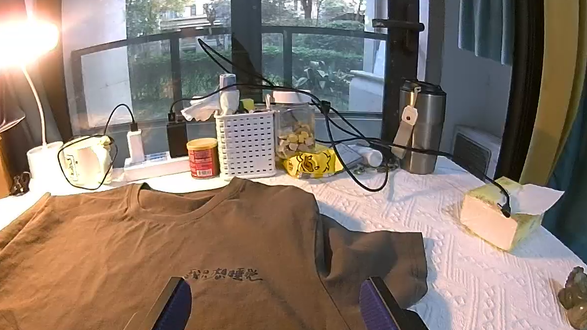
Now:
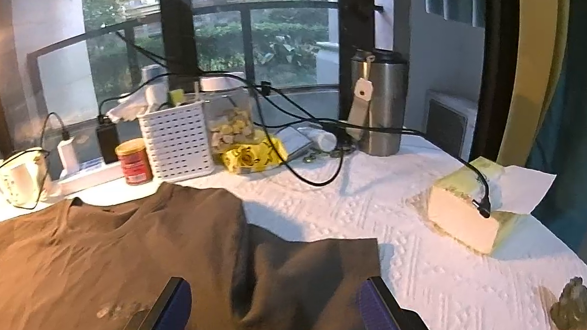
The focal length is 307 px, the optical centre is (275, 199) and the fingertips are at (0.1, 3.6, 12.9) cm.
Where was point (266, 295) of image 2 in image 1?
[343, 262]
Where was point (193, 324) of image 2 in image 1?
[277, 285]
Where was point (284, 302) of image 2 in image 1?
[357, 269]
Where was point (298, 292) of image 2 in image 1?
[366, 264]
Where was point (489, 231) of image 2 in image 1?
[509, 230]
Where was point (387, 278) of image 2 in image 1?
[431, 261]
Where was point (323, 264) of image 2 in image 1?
[381, 247]
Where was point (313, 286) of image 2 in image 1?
[376, 262]
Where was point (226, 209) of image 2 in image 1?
[301, 200]
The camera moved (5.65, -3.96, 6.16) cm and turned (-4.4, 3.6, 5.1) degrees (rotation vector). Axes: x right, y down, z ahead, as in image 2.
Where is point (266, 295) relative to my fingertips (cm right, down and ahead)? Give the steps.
In image 1: (343, 262)
Lens distortion: small
With the camera's turn undone = (343, 262) rotated by (4.4, -3.6, -5.1) degrees = (326, 232)
Parallax in y = 232 − 295 = -63 px
Pixels from centre = 232 − 199 = 33 px
Depth = (focal length × move down − pixels from centre × move ahead) ÷ parallax = (307 × (-3.96) − 33 × 6.16) ÷ (-63) = (-1215.72 − 203.28) ÷ (-63) = -1419 ÷ (-63) = 22.5 cm
Right of the camera ≈ -0.7 cm
Down from the camera ≈ 7.3 cm
Offset = (right, down, depth) − fingertips = (-0.7, 7.3, 22.5) − (0.1, 3.6, 12.9) = (-0.8, 3.7, 9.6) cm
Between the fingers? no
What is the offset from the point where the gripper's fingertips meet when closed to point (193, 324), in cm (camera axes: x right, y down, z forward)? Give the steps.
In image 1: (277, 285)
Lens distortion: too large to triangulate
Estimated depth ≈ 21.4 cm
Right of the camera ≈ -6.2 cm
Down from the camera ≈ 9.5 cm
Offset = (right, down, depth) − fingertips = (-6.2, 9.5, 21.4) − (0.1, 3.6, 12.9) = (-6.3, 5.9, 8.5) cm
Between the fingers? no
